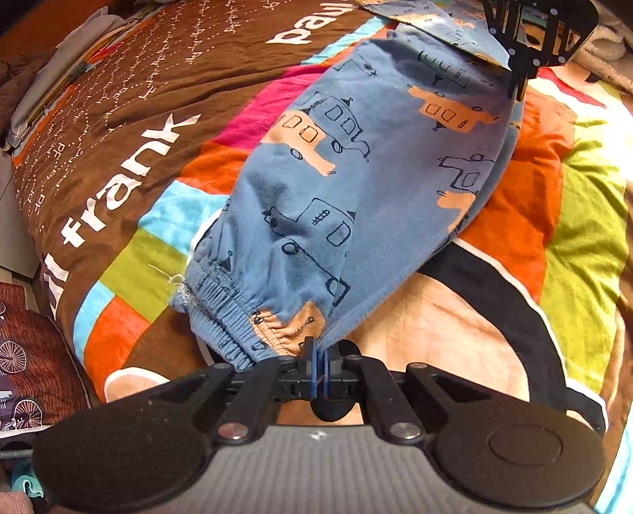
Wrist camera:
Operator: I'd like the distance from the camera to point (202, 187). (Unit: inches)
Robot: About 10.0 in from the camera.
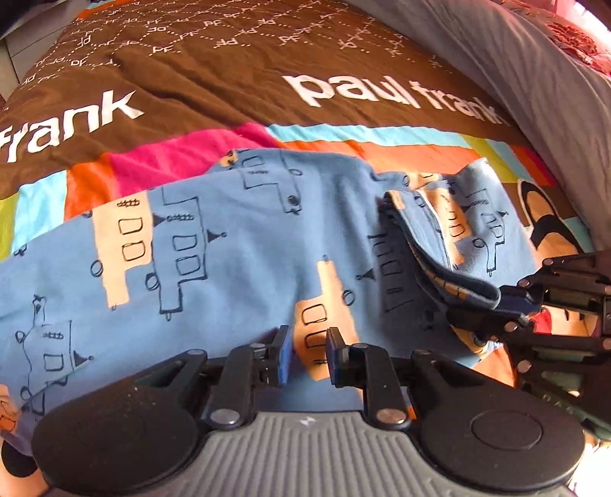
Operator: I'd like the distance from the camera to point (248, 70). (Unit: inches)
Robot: About 11.2 in from the camera.
